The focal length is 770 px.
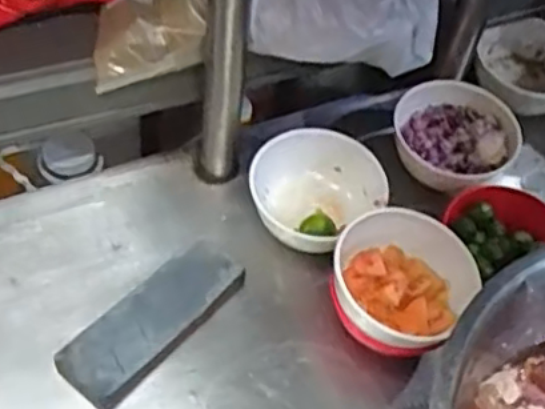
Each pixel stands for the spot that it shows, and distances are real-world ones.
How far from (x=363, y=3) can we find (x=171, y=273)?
0.826ft

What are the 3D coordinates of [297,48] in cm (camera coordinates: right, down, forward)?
(1.9, -11.9, 58.7)

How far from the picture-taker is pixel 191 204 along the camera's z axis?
0.65 metres

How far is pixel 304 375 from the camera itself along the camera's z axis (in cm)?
56.8

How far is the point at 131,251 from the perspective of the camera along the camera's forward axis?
2.035ft

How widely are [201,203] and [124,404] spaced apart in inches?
7.41

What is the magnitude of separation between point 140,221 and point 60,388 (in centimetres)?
15.3

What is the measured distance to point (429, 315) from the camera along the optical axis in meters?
0.56

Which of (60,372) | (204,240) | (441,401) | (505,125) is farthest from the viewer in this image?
(505,125)

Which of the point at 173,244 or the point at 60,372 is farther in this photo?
the point at 173,244

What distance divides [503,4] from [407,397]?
389 millimetres

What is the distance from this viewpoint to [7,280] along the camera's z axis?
0.59 m

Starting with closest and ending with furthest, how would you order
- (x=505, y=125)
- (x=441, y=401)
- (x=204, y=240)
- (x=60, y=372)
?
(x=441, y=401)
(x=60, y=372)
(x=204, y=240)
(x=505, y=125)

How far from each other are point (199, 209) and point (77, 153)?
0.520 feet

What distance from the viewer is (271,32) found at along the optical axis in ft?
1.86

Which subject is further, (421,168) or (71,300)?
(421,168)

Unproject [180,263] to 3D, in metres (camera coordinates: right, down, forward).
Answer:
(-0.070, 0.045, 0.586)

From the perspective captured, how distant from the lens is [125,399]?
1.756 ft

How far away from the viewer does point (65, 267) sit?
60.3 cm

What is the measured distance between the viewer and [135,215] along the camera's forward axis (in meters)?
0.64

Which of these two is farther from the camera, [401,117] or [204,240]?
[401,117]

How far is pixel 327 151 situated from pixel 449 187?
0.11 m

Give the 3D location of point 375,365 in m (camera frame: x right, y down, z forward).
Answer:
(0.078, 0.122, 0.576)
